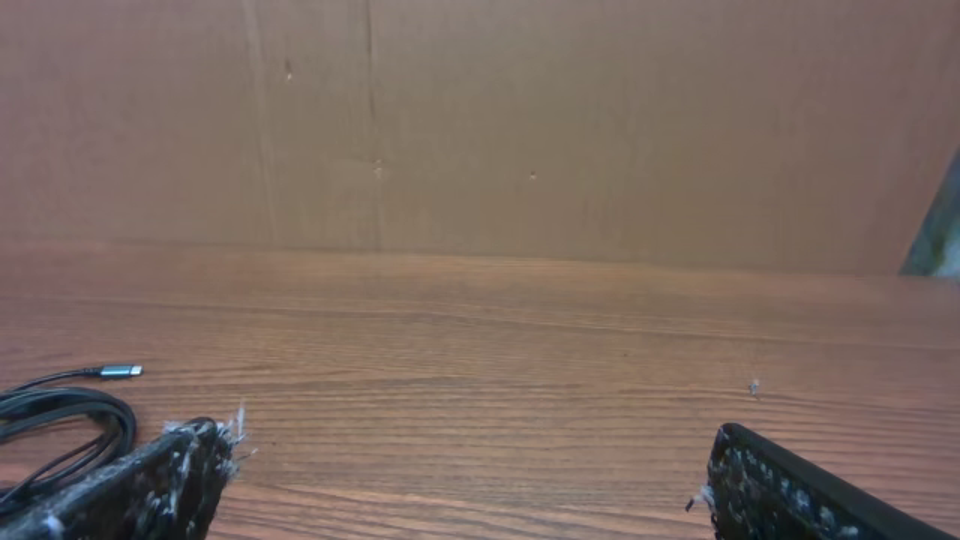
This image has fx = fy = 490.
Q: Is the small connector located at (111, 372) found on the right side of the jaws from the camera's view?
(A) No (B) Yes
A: (A)
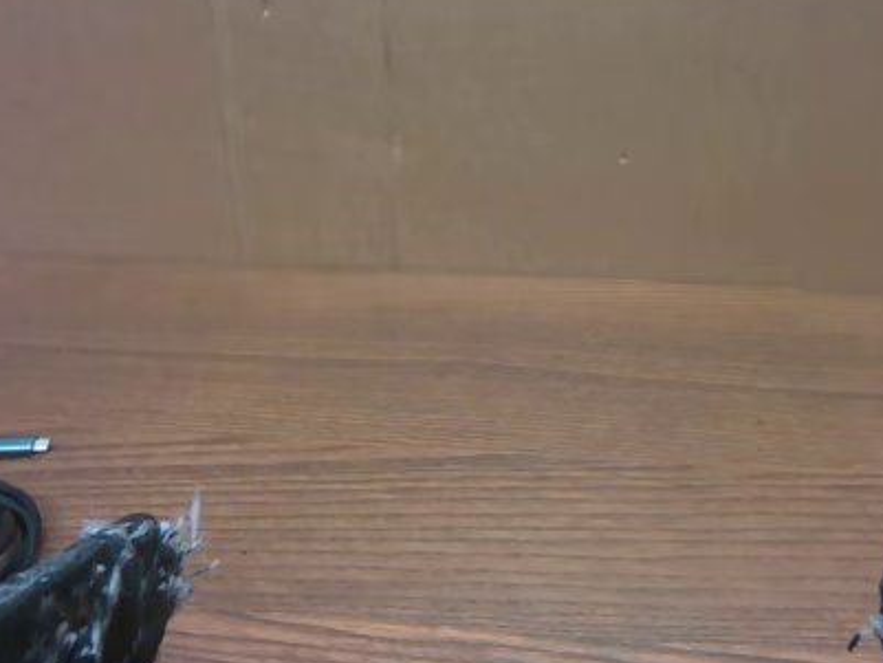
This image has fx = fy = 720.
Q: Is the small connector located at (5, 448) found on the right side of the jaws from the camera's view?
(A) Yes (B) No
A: (B)
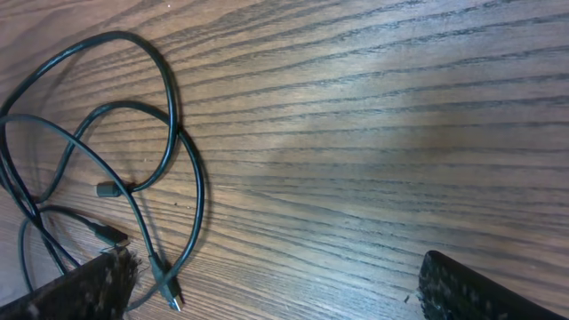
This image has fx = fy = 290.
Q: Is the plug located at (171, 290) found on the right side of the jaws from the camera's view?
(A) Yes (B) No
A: (B)
